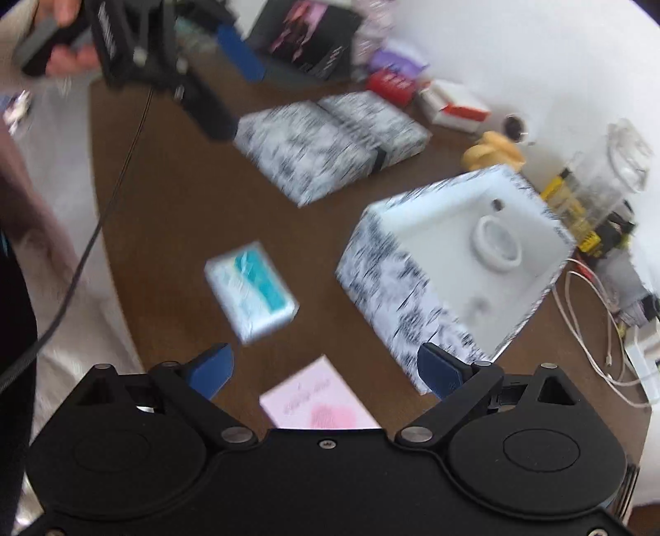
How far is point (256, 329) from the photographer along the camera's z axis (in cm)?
25.9

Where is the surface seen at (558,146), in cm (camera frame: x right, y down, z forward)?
(50.9, -26.9, 48.8)

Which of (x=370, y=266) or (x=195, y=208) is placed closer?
(x=370, y=266)

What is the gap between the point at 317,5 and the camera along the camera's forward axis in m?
0.510

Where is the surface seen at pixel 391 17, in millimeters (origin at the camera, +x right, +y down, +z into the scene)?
(173, -660, 588)

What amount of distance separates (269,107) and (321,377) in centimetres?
46.5

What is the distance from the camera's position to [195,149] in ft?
1.309

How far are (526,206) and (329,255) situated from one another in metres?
0.286

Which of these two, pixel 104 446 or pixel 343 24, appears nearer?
pixel 104 446

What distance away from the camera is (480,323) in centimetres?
32.0

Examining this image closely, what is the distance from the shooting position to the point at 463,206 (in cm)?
40.8

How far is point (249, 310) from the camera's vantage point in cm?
26.0

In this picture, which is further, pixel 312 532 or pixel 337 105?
pixel 337 105

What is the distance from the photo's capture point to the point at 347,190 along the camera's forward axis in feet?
1.327

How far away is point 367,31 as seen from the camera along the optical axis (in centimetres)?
61.3

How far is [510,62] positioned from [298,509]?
0.793 m

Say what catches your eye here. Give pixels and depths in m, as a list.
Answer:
- card pack (252, 293): 0.269 m
- box (450, 264): 0.359 m
- pink notepad (318, 400): 0.246 m

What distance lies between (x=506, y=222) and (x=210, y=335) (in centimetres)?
41.5
